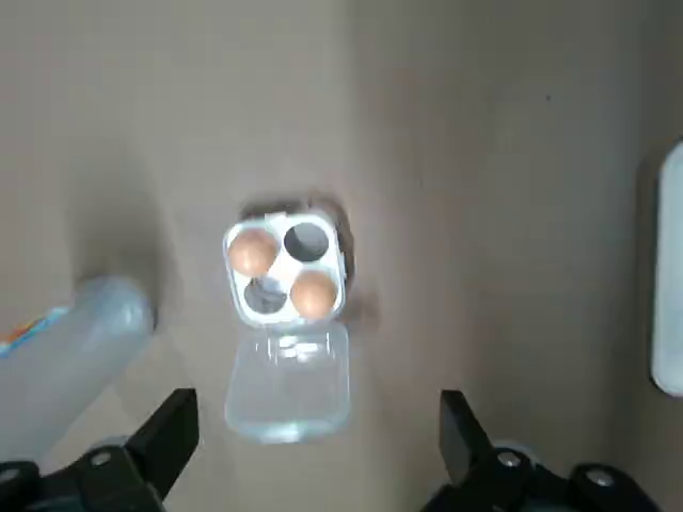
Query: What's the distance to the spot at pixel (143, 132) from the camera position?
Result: 14.8 in
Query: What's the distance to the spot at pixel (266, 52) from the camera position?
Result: 13.9 in
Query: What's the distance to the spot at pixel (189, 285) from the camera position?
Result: 16.7 in
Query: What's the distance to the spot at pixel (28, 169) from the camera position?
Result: 15.4 in
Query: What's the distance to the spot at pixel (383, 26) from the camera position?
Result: 13.5 in
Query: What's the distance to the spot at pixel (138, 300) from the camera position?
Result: 16.4 in
